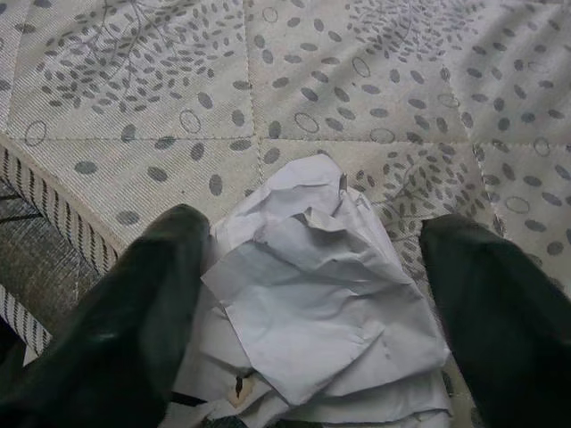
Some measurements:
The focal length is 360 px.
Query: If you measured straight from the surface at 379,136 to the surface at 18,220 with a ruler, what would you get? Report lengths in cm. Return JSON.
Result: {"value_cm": 13.5}
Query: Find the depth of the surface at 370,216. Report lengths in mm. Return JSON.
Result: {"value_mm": 110}
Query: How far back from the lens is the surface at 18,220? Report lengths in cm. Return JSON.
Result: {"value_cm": 12.2}
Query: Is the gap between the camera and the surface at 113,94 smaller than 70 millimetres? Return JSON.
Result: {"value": false}
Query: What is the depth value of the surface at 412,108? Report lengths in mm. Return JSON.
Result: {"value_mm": 158}
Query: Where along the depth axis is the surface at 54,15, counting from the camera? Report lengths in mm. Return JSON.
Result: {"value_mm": 156}
